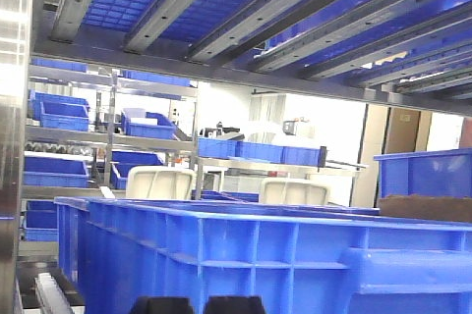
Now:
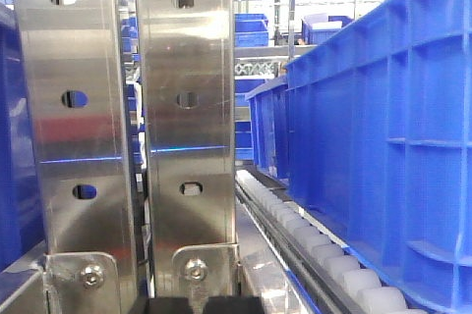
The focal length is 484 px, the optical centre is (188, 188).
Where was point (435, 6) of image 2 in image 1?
[185, 228]
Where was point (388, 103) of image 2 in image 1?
[154, 286]
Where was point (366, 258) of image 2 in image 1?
out of view
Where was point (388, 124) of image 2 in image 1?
hidden
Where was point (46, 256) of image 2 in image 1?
out of view
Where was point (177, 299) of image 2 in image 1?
on the gripper
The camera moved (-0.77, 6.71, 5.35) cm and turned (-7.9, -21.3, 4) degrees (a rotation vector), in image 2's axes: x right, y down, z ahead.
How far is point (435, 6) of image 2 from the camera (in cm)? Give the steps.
In image 1: (185, 228)
Lens distortion: small
Without the rotation = (185, 228) rotated by (7.9, 21.3, -4) degrees = (374, 154)
Parallax in y = 154 - 6 = 148 px
Pixels from centre = 154 - 188 = -34 px
Depth = (focal length · move down - pixels from centre · move ahead) / parallax = (484 · 6.71 - (-34) · 5.35) / 148 = (3247.64 - (-181.9)) / 148 = 3429.54 / 148 = 23.2 cm
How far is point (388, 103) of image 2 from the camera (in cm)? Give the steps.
In image 1: (154, 286)
Lens distortion: small
Without the rotation = (154, 286) rotated by (7.9, 21.3, -4) degrees = (343, 216)
Parallax in y = 216 - 103 = 113 px
Pixels from centre = 216 - 188 = 28 px
Depth = (focal length · move down - pixels from centre · move ahead) / parallax = (484 · 6.71 - 28 · 5.35) / 113 = (3247.64 - 149.8) / 113 = 3097.84 / 113 = 27.4 cm
